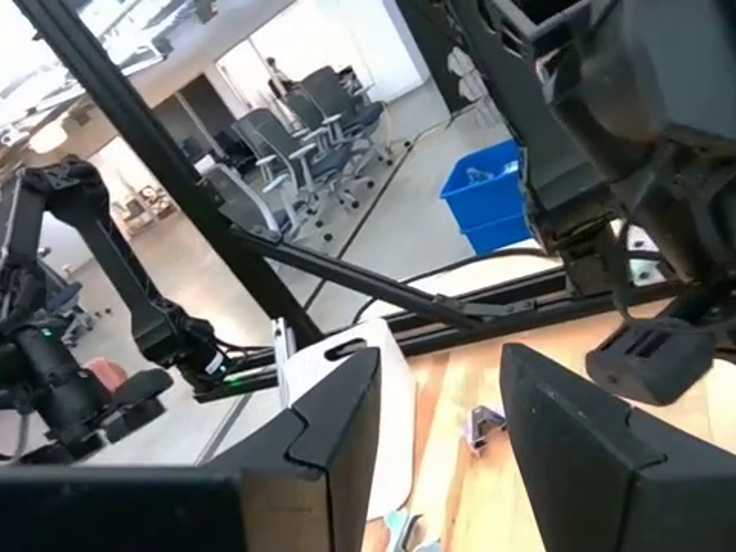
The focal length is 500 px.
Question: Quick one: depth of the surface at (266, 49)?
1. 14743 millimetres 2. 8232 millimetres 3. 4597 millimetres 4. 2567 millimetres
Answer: 3

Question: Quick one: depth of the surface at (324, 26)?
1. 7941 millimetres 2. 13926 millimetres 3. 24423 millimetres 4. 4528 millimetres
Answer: 4

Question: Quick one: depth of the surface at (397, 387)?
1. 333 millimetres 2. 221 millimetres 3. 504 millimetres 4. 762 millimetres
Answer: 3

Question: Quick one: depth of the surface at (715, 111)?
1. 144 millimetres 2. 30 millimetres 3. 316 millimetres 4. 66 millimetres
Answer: 1

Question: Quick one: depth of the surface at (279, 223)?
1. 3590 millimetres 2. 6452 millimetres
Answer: 1

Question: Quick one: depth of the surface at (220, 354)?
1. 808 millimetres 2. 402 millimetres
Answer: 1

